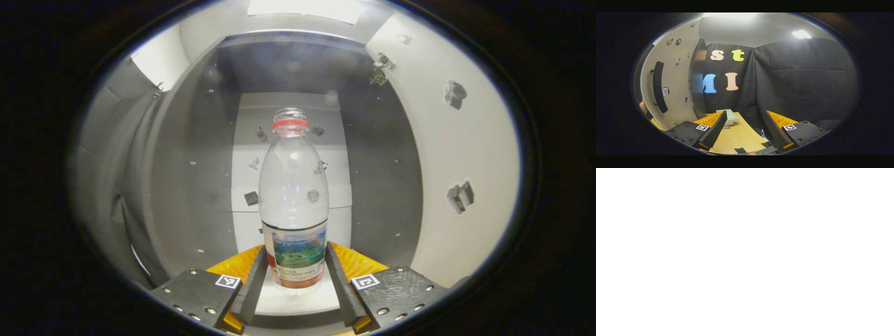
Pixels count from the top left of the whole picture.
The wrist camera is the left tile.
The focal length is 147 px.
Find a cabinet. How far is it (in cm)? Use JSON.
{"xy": [186, 186], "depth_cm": 18.1}
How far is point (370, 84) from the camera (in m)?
0.290
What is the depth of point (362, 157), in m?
0.386
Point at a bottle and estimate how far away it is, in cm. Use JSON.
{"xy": [292, 205], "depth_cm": 10.4}
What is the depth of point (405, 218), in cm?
21.0
